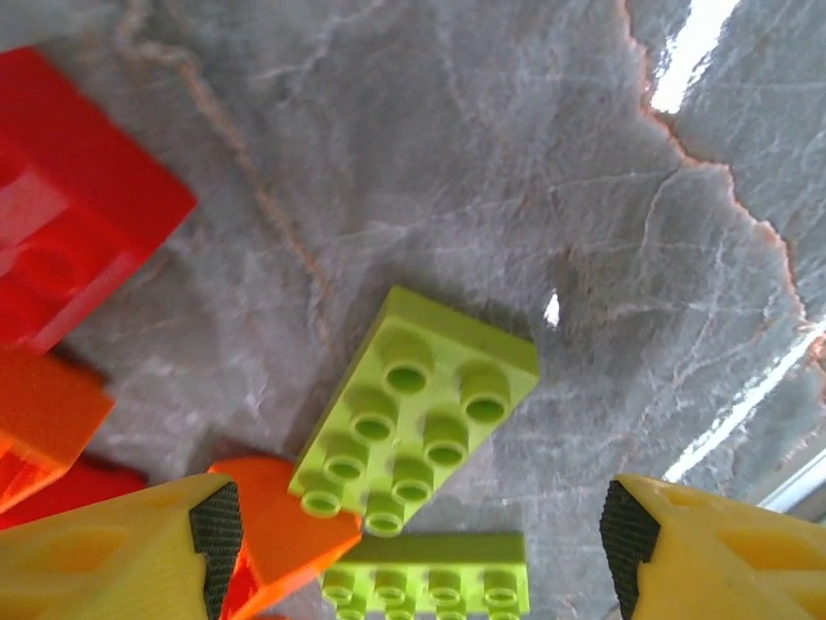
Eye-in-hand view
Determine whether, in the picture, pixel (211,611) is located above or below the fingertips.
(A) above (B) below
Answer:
B
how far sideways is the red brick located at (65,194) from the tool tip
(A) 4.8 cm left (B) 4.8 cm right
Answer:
A
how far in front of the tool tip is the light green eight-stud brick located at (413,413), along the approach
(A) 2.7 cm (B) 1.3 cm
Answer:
B
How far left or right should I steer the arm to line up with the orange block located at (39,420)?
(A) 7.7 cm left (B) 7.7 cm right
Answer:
A
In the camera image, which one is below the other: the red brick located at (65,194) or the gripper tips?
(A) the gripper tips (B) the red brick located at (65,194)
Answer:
A
